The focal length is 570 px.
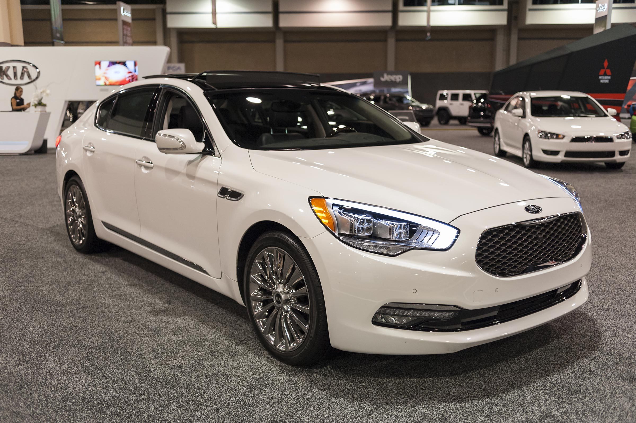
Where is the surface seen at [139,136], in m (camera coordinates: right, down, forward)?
(-1.29, -0.55, 4.12)

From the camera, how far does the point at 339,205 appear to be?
2.64 m

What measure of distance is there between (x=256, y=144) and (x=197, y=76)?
3.11 feet

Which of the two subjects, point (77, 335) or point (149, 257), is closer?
point (77, 335)

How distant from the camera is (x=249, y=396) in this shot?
2.70 metres

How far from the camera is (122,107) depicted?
14.8 ft

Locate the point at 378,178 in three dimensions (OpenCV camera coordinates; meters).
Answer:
(0.30, -0.16, 2.87)

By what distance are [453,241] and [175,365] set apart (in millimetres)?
1602

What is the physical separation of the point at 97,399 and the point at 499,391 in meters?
1.90

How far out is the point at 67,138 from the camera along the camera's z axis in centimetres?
500

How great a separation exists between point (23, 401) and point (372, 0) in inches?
1242

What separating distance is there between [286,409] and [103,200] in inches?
103

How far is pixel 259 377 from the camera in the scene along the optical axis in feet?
9.48

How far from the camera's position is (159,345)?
10.7 ft

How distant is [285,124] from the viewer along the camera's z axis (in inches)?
152

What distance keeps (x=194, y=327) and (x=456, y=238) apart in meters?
1.82

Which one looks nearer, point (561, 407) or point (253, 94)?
point (561, 407)

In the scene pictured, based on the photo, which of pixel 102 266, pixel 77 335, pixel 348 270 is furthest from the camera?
pixel 102 266

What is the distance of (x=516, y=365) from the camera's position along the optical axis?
2.97 metres

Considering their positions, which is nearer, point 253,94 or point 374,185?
point 374,185

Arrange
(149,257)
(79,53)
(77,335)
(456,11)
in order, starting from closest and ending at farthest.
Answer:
(77,335)
(149,257)
(79,53)
(456,11)

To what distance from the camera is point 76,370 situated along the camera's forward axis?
117 inches

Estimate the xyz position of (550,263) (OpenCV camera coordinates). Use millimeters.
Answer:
(1137, 256, 2785)
